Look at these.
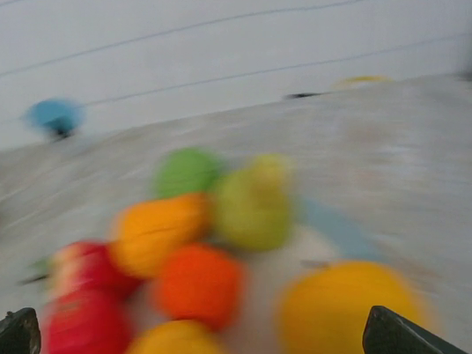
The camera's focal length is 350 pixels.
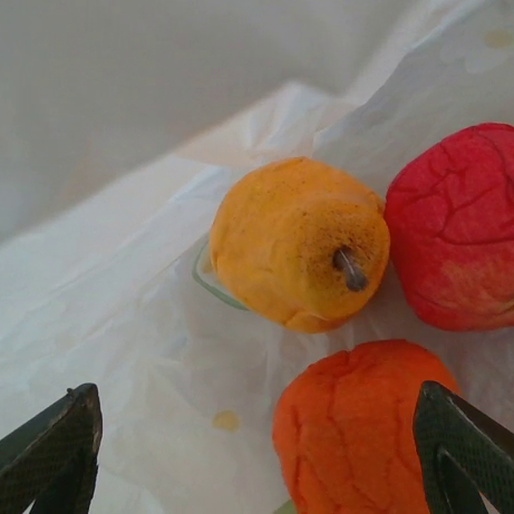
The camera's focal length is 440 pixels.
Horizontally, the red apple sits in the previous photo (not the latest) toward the left.
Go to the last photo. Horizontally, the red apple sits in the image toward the right.
